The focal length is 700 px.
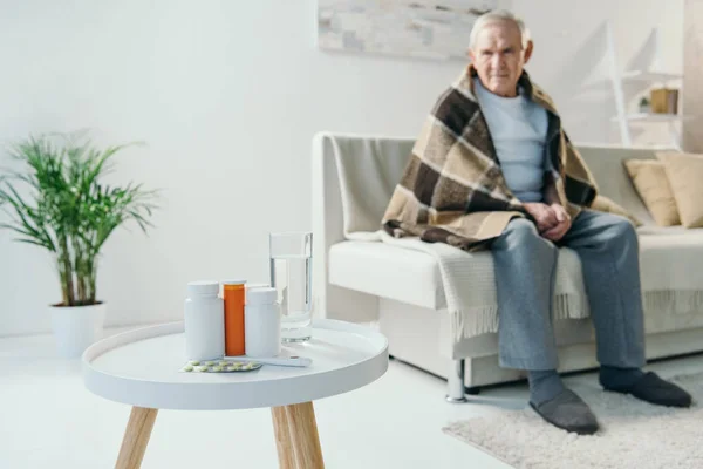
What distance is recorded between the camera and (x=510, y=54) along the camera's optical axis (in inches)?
84.0

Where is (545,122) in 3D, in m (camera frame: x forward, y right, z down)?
(2.20, 0.61, -0.35)

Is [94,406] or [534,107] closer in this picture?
[94,406]

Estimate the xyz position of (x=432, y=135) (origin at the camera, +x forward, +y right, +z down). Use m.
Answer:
(2.10, 0.24, -0.30)

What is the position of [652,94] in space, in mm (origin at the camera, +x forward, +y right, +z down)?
(4246, 1831, -853)

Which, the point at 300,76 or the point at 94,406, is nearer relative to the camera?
the point at 94,406

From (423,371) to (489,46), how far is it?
103 cm

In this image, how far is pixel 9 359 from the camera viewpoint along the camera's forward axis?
2.37m

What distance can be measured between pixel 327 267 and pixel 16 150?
130 cm

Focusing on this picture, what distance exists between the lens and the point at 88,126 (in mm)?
2803

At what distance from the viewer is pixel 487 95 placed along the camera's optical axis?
2.16 m

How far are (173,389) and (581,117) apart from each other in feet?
12.2

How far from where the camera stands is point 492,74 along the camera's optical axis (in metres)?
2.14

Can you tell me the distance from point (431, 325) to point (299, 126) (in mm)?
1527

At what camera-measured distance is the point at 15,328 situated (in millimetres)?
2719

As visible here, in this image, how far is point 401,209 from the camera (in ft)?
6.97

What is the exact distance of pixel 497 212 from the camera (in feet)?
6.33

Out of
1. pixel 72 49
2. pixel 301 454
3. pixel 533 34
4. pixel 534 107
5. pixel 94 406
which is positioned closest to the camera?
pixel 301 454

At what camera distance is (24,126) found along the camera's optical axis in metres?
2.69

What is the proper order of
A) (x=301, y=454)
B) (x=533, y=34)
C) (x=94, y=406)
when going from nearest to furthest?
(x=301, y=454)
(x=94, y=406)
(x=533, y=34)

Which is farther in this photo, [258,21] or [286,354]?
[258,21]

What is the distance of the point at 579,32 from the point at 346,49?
1567 millimetres

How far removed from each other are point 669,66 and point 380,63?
2129 millimetres
